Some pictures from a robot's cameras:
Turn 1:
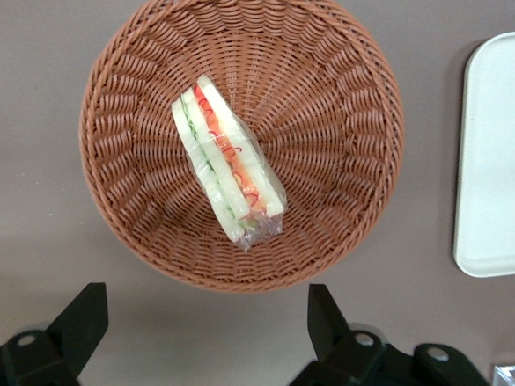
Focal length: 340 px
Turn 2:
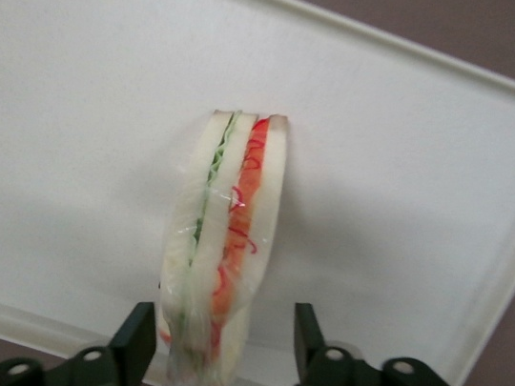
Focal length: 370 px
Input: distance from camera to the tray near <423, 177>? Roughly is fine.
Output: Approx. 23 centimetres
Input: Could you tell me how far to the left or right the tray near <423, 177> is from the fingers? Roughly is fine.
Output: Right 12 centimetres
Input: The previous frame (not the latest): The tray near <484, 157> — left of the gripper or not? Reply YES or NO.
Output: NO
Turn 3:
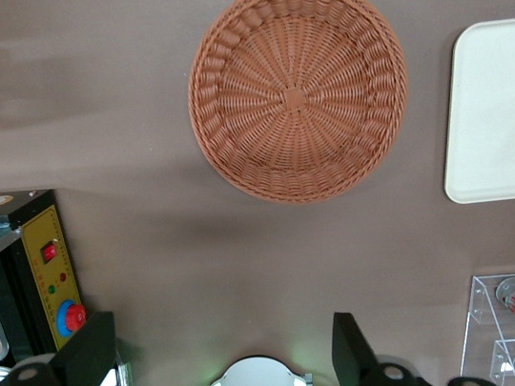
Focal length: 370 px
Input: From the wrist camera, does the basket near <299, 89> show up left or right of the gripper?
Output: Right
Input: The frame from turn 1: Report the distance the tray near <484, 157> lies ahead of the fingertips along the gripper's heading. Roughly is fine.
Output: Approx. 21 centimetres
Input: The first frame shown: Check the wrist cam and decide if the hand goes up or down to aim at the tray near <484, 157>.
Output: Up
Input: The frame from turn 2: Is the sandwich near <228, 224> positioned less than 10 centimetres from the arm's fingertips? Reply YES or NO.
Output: YES
